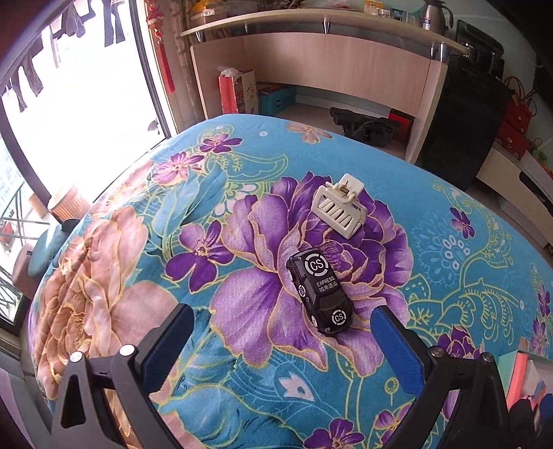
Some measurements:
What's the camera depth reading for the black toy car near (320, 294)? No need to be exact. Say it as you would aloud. One hundred forty-eight millimetres
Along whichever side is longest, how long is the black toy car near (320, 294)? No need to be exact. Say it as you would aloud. Seventy-one millimetres
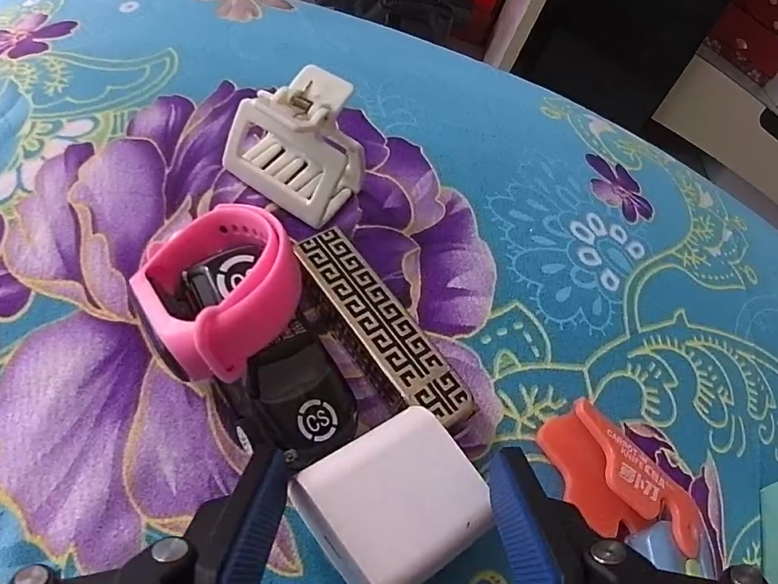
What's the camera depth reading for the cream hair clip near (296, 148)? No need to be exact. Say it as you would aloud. One hundred seventy-two millimetres
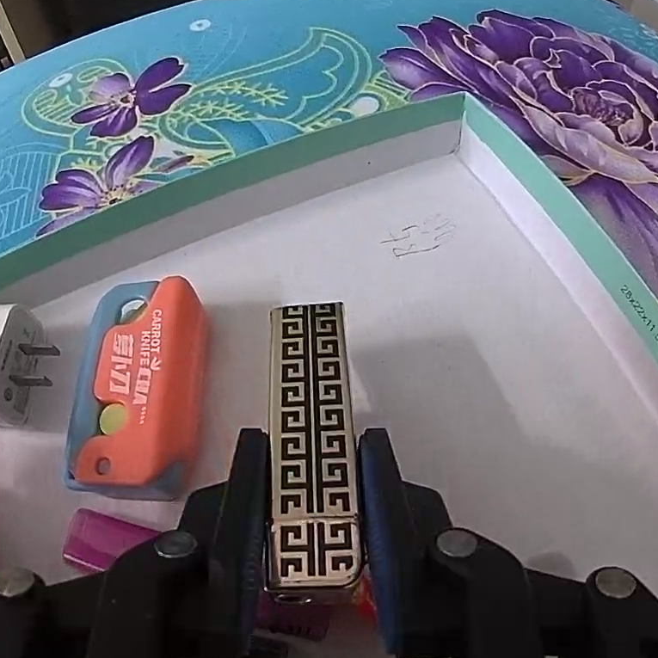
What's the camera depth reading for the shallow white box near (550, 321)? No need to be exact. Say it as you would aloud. One hundred seventy millimetres
